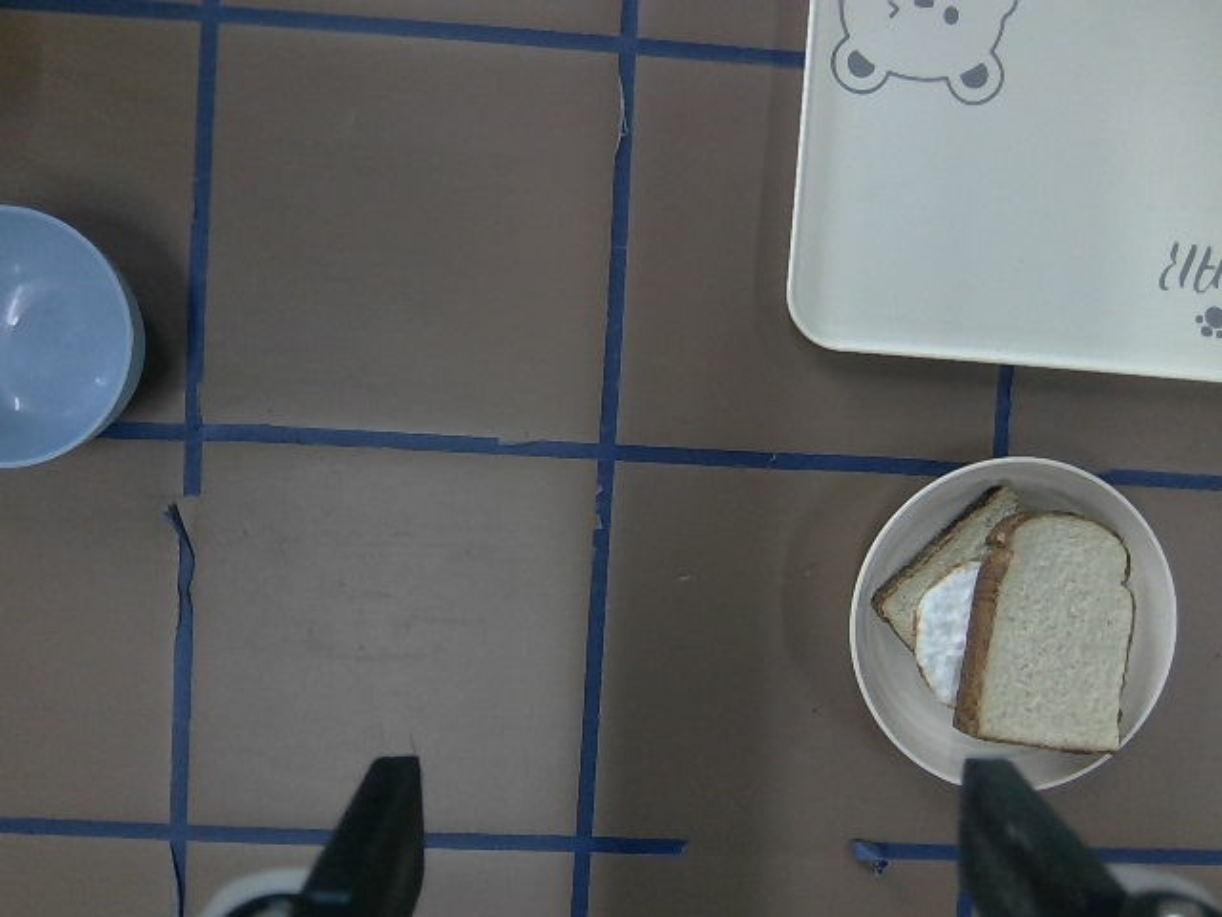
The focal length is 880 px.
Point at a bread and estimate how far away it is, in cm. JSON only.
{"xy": [1051, 631], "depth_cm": 50.5}
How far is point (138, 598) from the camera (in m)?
0.518
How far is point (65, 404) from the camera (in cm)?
50.2
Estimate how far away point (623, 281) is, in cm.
52.6
